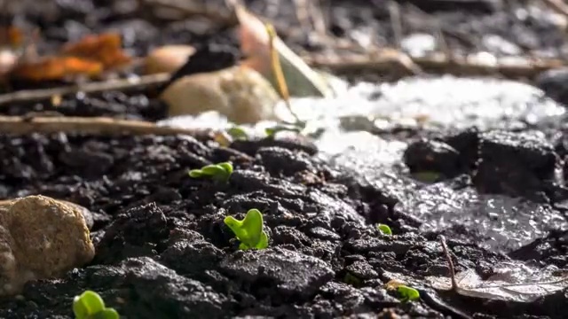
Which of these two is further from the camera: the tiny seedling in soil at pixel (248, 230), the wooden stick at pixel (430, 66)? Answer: The wooden stick
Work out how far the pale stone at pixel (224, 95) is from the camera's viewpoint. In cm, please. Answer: 44.8 centimetres
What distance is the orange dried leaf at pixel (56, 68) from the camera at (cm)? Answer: 50.3 centimetres
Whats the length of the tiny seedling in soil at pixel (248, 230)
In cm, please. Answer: 1.3 centimetres
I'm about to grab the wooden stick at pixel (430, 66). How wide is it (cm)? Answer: 0.7 centimetres
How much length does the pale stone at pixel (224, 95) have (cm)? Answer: 4.8 centimetres
